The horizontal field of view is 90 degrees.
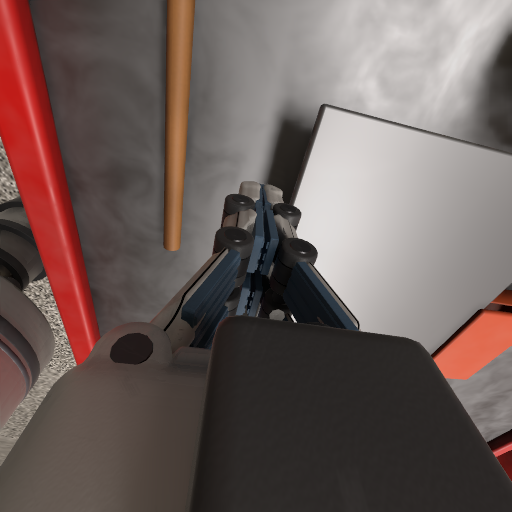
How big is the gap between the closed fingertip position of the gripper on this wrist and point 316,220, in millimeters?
85

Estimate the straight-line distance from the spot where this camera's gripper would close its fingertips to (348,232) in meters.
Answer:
0.11

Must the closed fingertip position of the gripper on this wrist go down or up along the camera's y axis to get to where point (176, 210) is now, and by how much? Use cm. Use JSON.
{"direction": "up", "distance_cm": 3.0}

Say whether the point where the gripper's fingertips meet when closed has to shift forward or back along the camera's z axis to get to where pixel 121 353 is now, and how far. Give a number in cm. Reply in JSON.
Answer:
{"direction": "back", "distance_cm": 10.0}

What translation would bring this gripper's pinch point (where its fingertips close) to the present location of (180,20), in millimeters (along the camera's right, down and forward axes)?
(-48, -139, 15)

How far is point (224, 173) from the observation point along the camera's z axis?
0.24 meters

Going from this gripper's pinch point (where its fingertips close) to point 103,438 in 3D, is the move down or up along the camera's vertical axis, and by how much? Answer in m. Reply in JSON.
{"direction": "down", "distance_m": 0.041}

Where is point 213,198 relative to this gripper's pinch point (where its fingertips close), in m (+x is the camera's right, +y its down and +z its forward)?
(-0.041, -0.044, 0.104)

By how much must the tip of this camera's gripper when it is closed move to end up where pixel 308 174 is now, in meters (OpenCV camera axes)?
(0.041, -0.048, 0.042)

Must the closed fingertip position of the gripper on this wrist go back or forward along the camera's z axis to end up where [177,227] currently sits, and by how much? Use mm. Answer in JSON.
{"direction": "forward", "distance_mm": 106}

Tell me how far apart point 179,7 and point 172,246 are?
186mm

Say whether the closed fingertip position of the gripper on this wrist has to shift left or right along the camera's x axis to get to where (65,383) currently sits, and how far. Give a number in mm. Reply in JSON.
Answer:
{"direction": "left", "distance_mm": 31}

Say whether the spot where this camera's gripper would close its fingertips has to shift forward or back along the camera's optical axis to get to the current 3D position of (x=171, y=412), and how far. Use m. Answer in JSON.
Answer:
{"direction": "back", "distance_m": 0.108}

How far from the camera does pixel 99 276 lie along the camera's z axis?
0.31 metres

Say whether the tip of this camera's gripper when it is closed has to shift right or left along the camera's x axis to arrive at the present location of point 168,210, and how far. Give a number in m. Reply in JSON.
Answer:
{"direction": "left", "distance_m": 0.082}

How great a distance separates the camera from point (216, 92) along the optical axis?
0.661 ft

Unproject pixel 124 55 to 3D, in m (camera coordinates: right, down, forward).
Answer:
(-0.098, -0.149, 0.187)

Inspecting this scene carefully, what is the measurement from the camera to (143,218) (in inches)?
10.43
